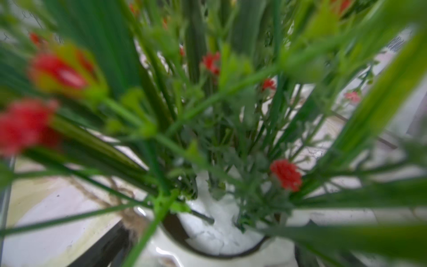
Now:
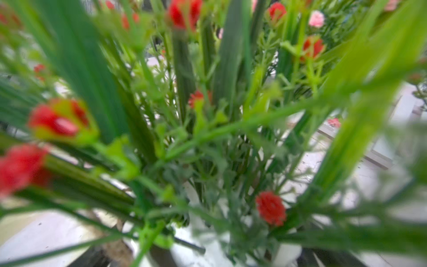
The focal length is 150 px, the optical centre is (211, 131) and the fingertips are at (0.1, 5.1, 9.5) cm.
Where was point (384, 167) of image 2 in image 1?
[394, 147]
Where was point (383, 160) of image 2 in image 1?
[394, 139]
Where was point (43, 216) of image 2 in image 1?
[60, 189]
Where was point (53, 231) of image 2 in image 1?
[71, 202]
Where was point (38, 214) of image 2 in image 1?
[55, 187]
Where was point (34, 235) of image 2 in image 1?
[54, 206]
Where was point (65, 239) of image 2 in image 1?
[83, 209]
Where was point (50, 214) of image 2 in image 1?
[67, 187]
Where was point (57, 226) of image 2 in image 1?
[75, 197]
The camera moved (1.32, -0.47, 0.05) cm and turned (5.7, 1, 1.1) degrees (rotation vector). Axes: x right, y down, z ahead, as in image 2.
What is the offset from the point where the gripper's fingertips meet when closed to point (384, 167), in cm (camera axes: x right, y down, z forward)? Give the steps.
Match in image 1: (394, 147)
Lens distortion: small
Corrected for the turn = (394, 147) rotated by (-5.7, -1, -1.1) degrees = (391, 158)
Parallax in y = 158 - 167 = -9 px, too small to triangulate
Depth: about 18.6 cm
Right of the camera: about 21.6 cm
Down from the camera: about 4.3 cm
Offset = (right, down, depth) - fingertips = (21.6, 4.3, 18.6) - (0.1, 5.1, 9.5) = (21.5, -0.8, 9.1) cm
Between the fingers? no
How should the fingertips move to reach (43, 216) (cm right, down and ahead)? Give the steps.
Match in image 1: (60, 189)
Lens distortion: small
Corrected for the turn = (60, 189) rotated by (-5.7, -1, -1.1) degrees = (49, 211)
Parallax in x = 49 - 43 = 6 px, too small to triangulate
Depth: about 13.8 cm
Right of the camera: about -15.5 cm
Down from the camera: about 7.4 cm
Offset = (right, down, depth) - fingertips = (-15.5, 7.4, 13.8) - (0.1, 5.1, 9.5) = (-15.6, 2.3, 4.3) cm
Between the fingers? no
